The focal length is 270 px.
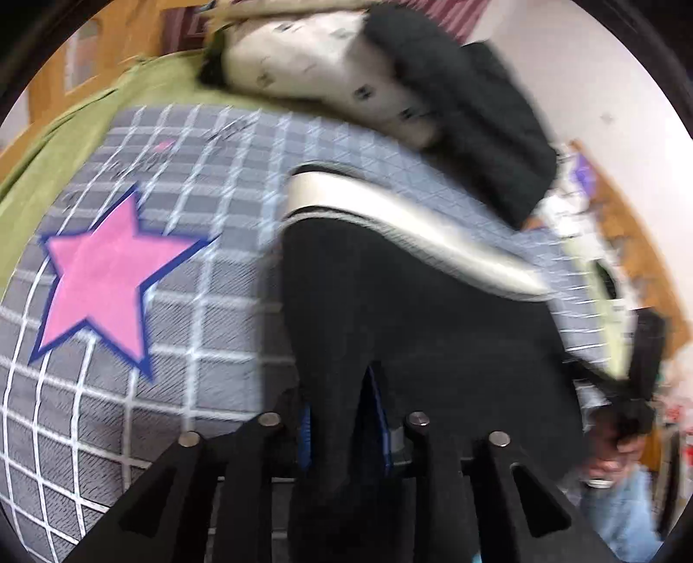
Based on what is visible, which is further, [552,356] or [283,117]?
[283,117]

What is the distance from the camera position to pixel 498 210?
425mm

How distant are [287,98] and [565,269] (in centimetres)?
71.3

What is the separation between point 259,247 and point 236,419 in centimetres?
13.4

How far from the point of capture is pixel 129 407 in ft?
0.39

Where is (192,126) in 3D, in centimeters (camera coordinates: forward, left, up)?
(24.7, 19.2, 22.4)

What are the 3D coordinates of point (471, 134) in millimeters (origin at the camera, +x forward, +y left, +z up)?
(325, -204, 264)

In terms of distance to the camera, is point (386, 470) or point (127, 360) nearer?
point (386, 470)

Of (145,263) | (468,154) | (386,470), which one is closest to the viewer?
(386,470)

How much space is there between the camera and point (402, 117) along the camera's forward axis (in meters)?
0.38

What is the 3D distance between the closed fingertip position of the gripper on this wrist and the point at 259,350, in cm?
6.8

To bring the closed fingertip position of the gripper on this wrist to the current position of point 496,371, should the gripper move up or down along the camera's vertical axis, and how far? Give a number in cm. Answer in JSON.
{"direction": "down", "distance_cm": 2.4}

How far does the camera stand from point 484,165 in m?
0.35

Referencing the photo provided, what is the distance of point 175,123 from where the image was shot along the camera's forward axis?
237 millimetres

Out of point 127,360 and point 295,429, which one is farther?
point 127,360

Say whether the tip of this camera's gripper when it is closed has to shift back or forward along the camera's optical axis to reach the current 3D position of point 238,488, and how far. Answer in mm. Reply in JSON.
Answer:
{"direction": "back", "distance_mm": 82}

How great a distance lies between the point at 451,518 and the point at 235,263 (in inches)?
7.99

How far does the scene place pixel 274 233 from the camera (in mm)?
222

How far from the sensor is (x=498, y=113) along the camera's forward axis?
1.016 ft

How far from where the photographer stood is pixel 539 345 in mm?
220

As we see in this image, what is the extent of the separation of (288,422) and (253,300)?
0.407 feet

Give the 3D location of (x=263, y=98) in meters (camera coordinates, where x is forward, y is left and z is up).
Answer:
(0.359, 0.141, 0.360)

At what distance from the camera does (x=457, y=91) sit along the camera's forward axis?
0.28 meters

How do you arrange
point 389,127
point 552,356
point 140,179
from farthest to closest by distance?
point 389,127, point 552,356, point 140,179

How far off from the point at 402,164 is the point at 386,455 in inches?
15.74

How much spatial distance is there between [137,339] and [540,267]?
0.61 m

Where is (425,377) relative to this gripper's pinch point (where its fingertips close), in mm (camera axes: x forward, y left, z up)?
(42, -57, -18)
